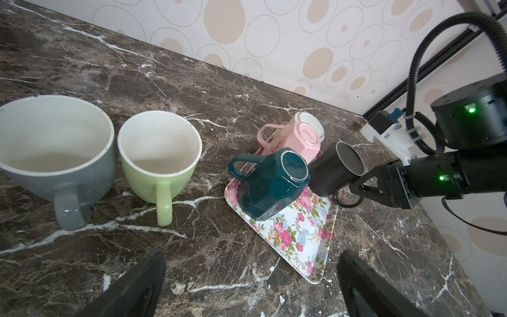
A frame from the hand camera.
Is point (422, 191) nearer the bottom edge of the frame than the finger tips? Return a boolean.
False.
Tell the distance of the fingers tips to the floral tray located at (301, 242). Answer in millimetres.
About 265 mm.
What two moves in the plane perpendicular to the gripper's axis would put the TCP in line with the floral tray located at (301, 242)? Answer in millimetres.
To center the floral tray located at (301, 242) on the tool axis, the gripper moves 94 mm right and 186 mm down.
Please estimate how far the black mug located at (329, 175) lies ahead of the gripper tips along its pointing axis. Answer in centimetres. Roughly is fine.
That'd be 25 cm.
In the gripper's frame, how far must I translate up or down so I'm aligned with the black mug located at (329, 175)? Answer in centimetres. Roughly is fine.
The up/down offset of the black mug located at (329, 175) from the tool axis, in the gripper's frame, is 10 cm down.
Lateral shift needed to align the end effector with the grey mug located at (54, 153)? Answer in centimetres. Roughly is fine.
For the grey mug located at (54, 153): 22 cm left.
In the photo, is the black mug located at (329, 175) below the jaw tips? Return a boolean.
False.
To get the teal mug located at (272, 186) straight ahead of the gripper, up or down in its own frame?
In the gripper frame, the vertical direction toward the teal mug located at (272, 186) is down.
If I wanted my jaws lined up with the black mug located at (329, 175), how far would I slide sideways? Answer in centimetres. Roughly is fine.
Should be 16 cm right.
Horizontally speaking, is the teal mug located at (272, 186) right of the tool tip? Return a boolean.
true
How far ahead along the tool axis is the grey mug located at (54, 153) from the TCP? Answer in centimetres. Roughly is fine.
Still 12 cm.
